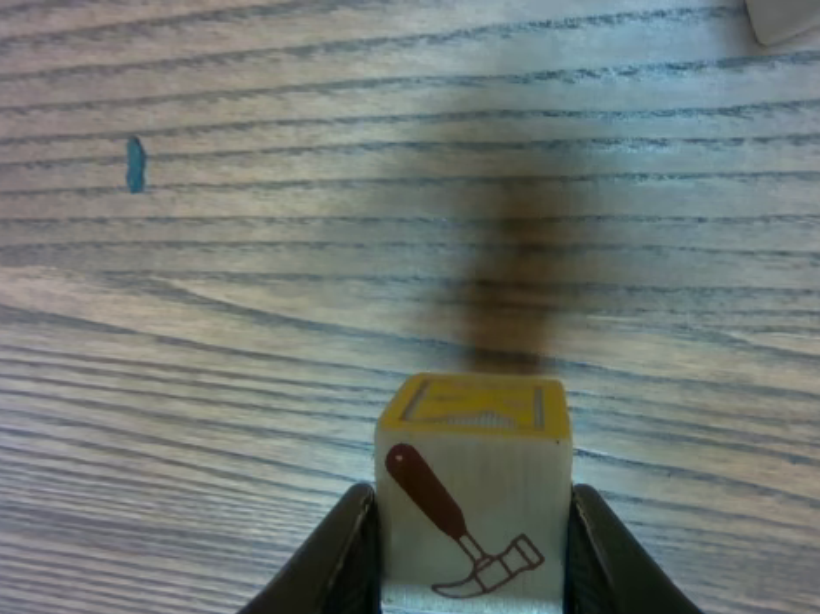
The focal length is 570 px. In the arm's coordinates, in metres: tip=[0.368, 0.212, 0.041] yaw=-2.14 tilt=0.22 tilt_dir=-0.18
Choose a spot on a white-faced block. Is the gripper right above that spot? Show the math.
White-faced block: at (472, 435)
Spot straight below the gripper: (468, 517)
Error right in the image ≈ 0.000 m
Error up in the image ≈ 0.018 m
Image right, in the arm's axes = (cos(yaw), sin(yaw)) = (cos(-2.14), sin(-2.14)) = (-0.539, -0.842)
Image up, in the arm's axes = (-sin(yaw), cos(yaw)) = (0.842, -0.539)
Move = error right × image right + error up × image up = 0.000 × (-0.539, -0.842) + 0.018 × (0.842, -0.539) = (0.015, -0.010) m
New position = tip + move = (0.368, 0.212) + (0.015, -0.010) = (0.383, 0.202) m
Distance to move = √(0.015² + (-0.010)²) = 0.018 m
Lined up (within 0.02 m)? 0.018 < 0.02, so yes
